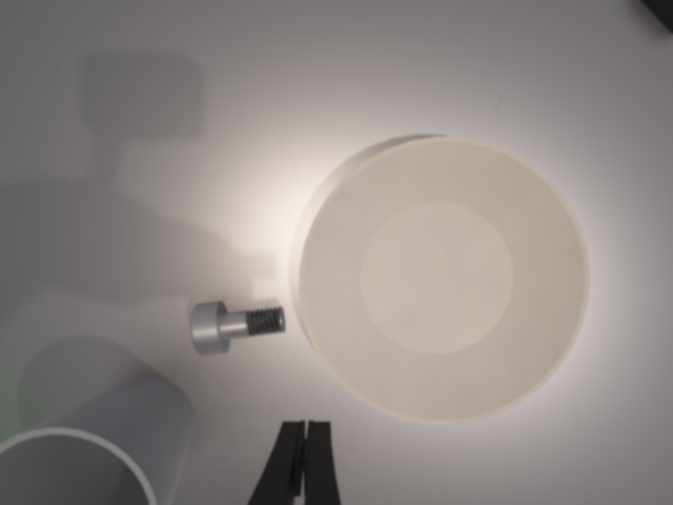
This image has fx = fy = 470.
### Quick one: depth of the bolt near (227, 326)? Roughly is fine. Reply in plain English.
0.27m, roughly.

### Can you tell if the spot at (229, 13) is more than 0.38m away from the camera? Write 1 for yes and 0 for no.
0

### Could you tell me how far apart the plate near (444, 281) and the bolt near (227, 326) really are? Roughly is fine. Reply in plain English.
That's roughly 0.13m.

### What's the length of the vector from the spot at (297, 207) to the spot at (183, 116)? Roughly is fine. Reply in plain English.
Roughly 0.09m in a straight line.

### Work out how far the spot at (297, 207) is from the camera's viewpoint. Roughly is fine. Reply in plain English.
Approximately 0.29m.

